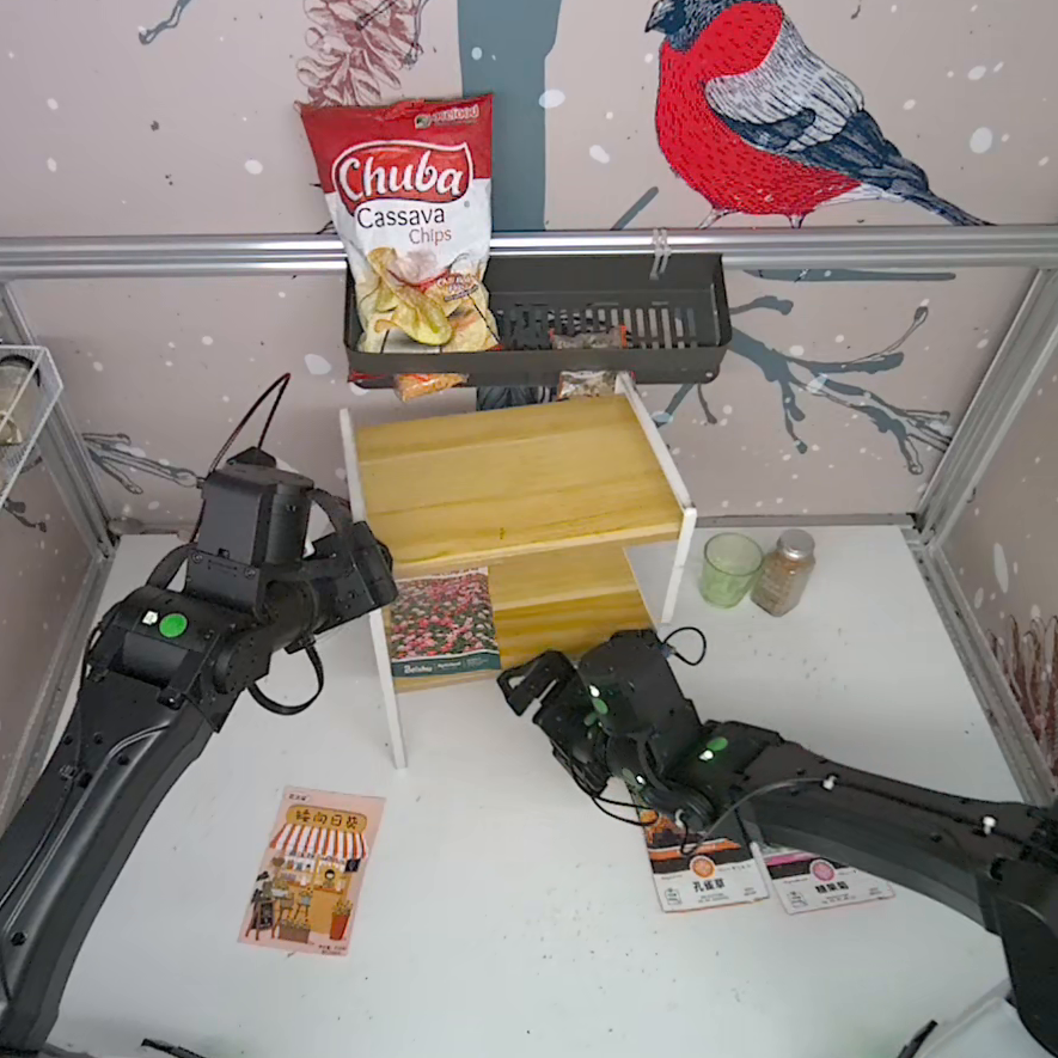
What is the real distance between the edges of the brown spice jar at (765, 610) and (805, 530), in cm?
11.4
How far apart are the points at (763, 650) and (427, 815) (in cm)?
47.4
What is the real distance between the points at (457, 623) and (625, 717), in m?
0.288
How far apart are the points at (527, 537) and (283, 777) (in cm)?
43.8
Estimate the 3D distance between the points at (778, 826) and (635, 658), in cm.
15.7
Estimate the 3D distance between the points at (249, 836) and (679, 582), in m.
0.532
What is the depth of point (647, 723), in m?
0.660
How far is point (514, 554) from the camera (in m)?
0.750
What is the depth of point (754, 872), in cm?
90.8
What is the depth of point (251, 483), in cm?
52.6
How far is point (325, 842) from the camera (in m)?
0.932
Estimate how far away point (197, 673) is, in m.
0.472
